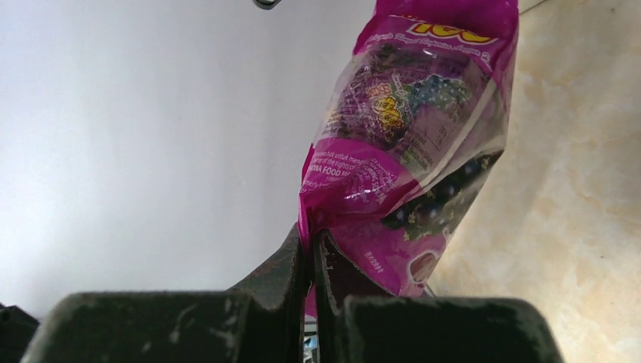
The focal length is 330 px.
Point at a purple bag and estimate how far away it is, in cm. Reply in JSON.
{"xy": [406, 150], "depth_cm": 12.9}
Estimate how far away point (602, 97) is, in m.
0.213
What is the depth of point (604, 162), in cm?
21.0
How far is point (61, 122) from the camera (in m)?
0.424
